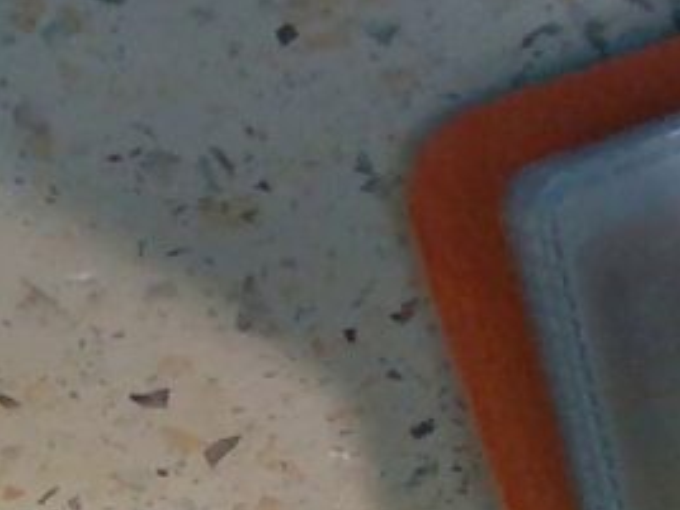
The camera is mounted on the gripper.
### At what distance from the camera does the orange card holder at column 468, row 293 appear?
80 mm.

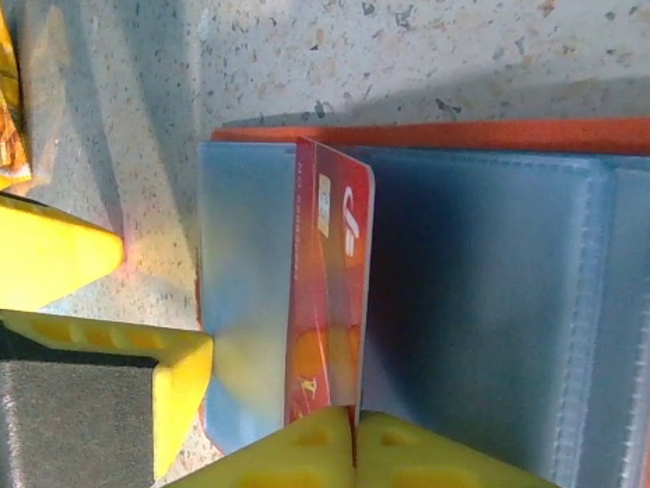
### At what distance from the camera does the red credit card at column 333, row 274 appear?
97 mm.

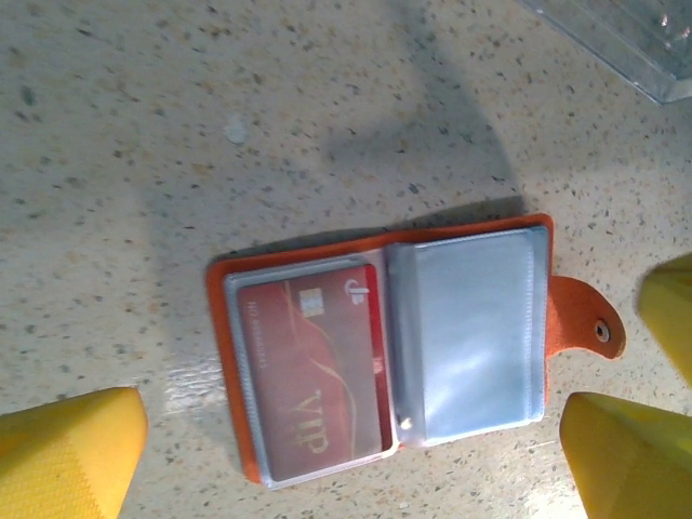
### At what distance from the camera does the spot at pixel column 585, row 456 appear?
85 mm.

